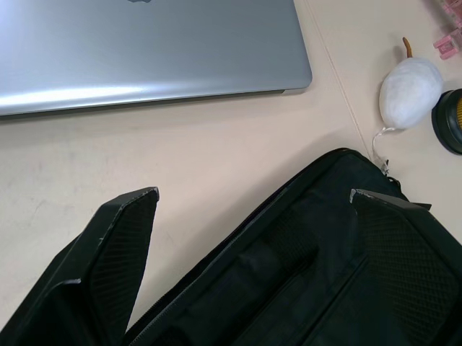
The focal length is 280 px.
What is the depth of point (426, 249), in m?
0.07
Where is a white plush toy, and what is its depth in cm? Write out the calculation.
Pixel: (411, 89)
Edges: (380, 98), (422, 118)
Span in pixels = √((422 - 380)² + (118 - 98)²) = 47 px
True span ≈ 5.1 cm
Distance = focal length · true span / span in pixels = 280 · 5.1 / 47 = 30.4 cm
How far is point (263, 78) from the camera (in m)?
0.26
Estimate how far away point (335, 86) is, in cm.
31.3
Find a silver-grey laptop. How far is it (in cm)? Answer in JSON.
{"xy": [73, 53], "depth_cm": 20.3}
